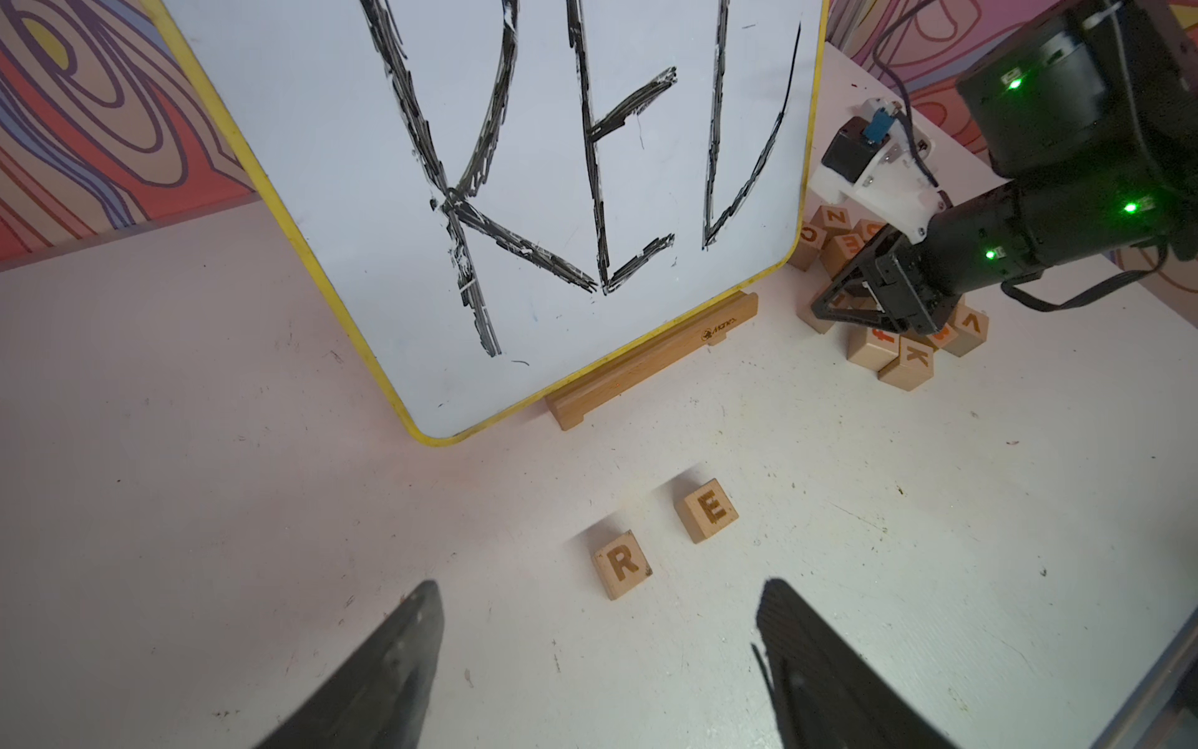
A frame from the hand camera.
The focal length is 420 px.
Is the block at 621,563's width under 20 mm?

No.

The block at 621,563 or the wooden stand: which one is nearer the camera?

The block.

